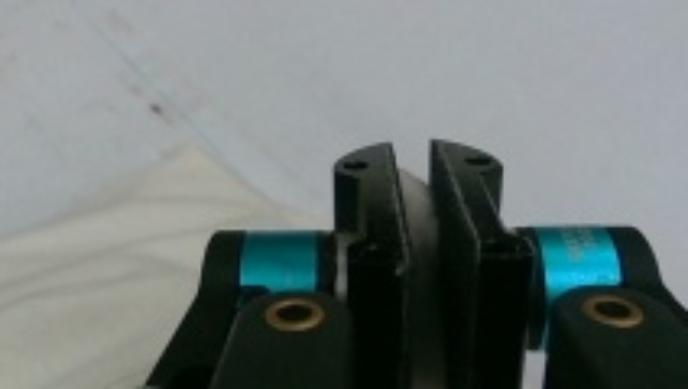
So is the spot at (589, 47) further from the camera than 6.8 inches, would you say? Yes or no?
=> yes
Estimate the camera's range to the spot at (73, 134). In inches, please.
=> 8.9 inches from the camera.
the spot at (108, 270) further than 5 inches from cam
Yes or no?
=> yes
